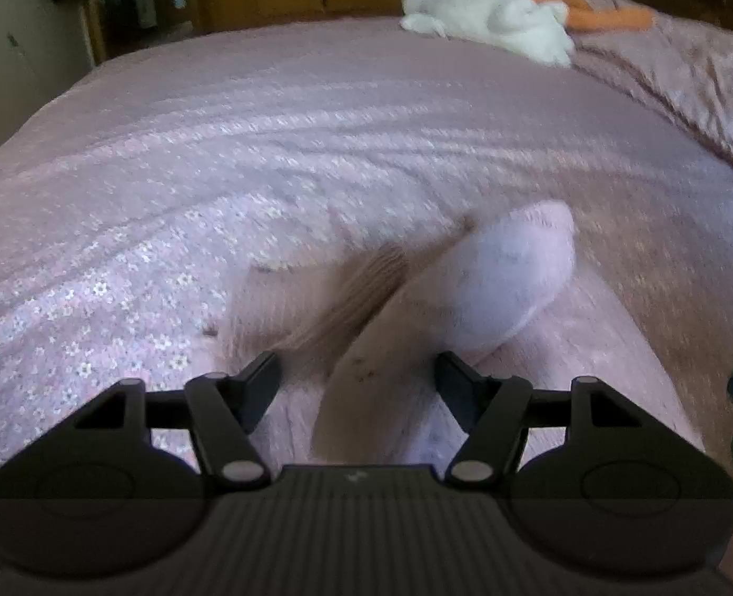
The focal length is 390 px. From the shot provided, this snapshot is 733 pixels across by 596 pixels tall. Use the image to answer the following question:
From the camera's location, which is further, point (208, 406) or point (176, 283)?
point (176, 283)

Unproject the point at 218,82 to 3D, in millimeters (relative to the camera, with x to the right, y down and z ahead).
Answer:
(-261, -376, 582)

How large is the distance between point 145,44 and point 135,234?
122.25 inches

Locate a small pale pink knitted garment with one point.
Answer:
(505, 281)

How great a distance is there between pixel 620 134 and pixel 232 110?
1.863 feet

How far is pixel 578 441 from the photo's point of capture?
0.065m

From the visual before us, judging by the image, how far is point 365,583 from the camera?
4.0 centimetres

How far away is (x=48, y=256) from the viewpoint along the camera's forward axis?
0.877 ft

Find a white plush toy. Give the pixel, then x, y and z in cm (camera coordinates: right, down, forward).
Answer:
[489, 23], at (31.3, -67.2, 76.5)

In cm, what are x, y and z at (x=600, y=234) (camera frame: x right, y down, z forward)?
(20.3, -5.1, 29.5)

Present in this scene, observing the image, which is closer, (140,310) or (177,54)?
(140,310)

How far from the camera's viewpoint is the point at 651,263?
0.886 ft

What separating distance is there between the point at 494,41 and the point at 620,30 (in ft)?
1.229

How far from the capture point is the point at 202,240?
284 millimetres

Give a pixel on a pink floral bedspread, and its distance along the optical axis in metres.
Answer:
[194, 176], 0.351 metres

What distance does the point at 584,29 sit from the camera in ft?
2.346

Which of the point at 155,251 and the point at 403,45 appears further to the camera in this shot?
the point at 403,45

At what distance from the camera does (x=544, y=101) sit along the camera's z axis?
52.5 centimetres

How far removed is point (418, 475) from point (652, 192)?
1.475 ft

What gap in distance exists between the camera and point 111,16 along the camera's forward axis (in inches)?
72.17
